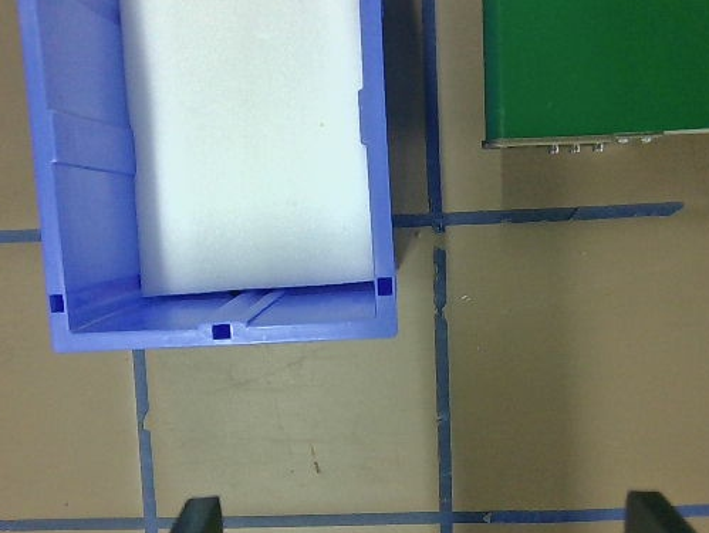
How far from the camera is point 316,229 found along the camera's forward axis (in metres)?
0.477

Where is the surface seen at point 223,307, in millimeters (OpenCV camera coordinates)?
(-87, 27, 438)

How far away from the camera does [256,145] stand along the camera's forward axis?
0.475m

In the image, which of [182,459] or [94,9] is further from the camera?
[182,459]

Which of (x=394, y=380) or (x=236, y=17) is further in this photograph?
(x=394, y=380)

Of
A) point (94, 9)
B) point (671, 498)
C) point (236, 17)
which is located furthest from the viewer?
point (671, 498)

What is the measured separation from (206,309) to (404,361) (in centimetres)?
16.1

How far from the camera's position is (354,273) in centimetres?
47.7

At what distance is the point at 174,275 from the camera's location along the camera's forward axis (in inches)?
19.11

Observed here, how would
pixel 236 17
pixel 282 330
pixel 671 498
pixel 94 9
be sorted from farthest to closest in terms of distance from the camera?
pixel 671 498 > pixel 236 17 > pixel 94 9 > pixel 282 330

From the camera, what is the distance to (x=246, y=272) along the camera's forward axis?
18.98 inches

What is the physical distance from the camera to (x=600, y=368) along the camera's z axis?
50.4 centimetres

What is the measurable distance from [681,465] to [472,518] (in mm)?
168

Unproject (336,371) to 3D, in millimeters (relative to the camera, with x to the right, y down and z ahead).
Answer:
(-15, 83, 520)

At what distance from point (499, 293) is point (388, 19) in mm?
223

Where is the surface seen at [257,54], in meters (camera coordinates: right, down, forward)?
(-0.068, -0.150, 0.470)

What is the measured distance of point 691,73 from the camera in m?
0.413

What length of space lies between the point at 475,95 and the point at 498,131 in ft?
0.253

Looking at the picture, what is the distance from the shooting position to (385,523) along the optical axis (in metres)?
0.529

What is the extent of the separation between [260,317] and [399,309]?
143 mm

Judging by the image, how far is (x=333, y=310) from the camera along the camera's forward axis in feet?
1.350

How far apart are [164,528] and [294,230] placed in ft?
0.903

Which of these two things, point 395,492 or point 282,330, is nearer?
point 282,330
